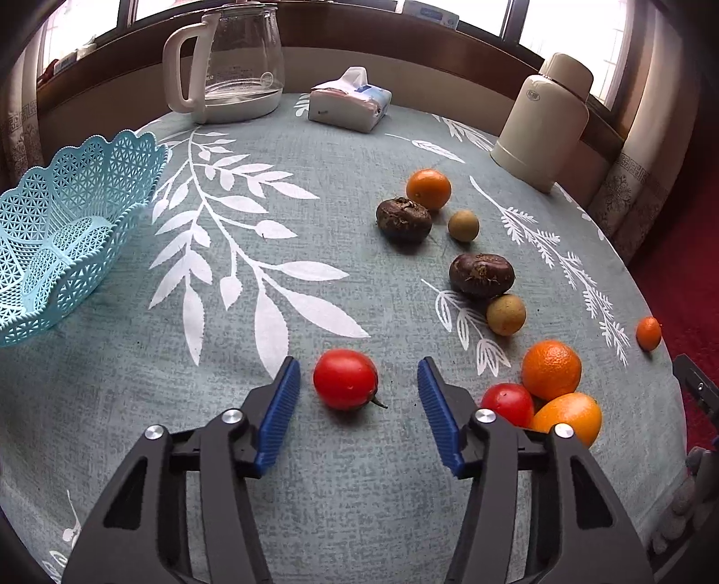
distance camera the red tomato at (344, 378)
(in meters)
0.105 m
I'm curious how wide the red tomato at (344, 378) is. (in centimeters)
2.7 cm
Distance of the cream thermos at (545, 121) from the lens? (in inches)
11.0 in
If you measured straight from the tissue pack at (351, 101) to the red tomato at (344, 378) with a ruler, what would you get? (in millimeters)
341 mm
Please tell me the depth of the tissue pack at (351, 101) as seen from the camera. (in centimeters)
29.5 cm
